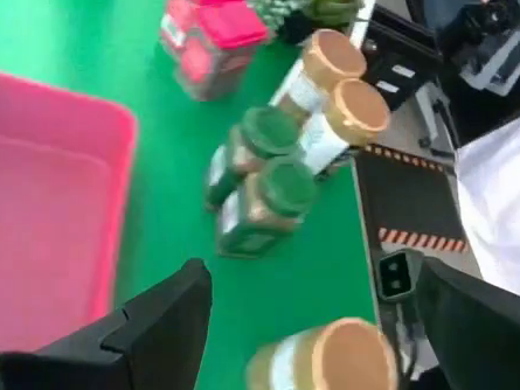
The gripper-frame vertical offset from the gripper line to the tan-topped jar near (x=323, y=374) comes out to 11 cm down.
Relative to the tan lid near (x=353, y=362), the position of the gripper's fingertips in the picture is higher.
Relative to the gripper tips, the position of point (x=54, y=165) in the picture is higher.
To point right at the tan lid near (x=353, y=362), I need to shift 4 cm to the right and 11 cm down.
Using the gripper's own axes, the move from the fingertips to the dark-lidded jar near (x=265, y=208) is 2 cm to the left, 3 cm down and 15 cm forward.
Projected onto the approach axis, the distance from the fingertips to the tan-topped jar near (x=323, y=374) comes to 8 cm.
